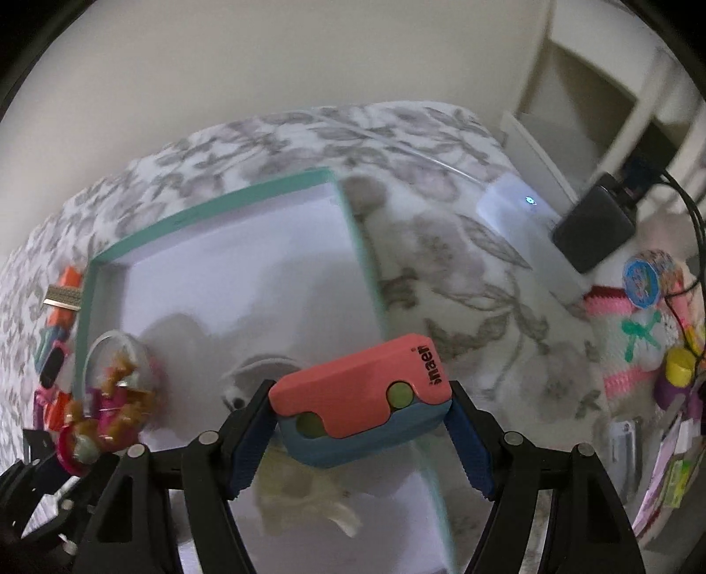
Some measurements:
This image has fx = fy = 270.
[INFO] camera depth of the spot at (303, 515): 4.7 in
[INFO] range to the spot at (358, 78): 9.8 in
[INFO] measured depth of the spot at (331, 229): 7.3 in
[INFO] direct distance the spot at (547, 446)–the spot at (447, 413): 4.3 in
[INFO] 3D dist the spot at (303, 515) to the spot at (554, 291): 9.2 in
[INFO] range to the spot at (508, 394): 5.8 in
